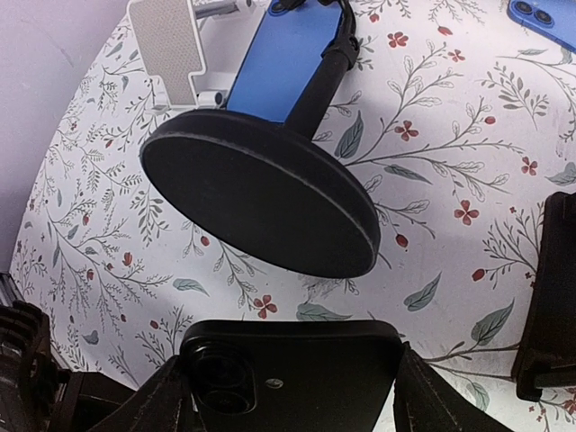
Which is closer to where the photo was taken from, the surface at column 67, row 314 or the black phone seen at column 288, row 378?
black phone seen at column 288, row 378

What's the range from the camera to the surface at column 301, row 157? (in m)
0.087

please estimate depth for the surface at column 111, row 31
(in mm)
395

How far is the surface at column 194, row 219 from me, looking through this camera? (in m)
0.166

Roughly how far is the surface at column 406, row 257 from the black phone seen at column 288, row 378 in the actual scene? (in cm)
10.3

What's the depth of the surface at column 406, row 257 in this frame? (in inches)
6.4

